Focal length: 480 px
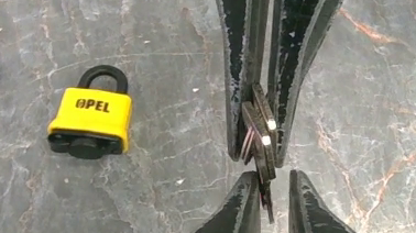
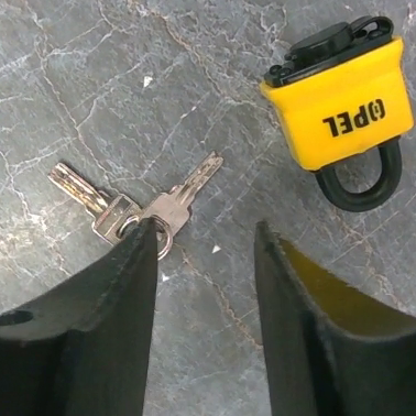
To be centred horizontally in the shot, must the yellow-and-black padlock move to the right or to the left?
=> Left
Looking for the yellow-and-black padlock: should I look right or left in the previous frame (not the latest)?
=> Left
